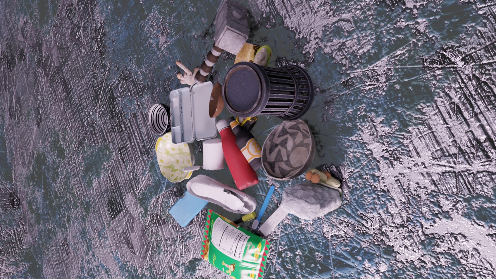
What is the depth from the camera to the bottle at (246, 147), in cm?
111.0
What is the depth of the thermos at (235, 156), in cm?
115.4
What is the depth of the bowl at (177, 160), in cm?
133.4
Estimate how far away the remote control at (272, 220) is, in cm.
111.3
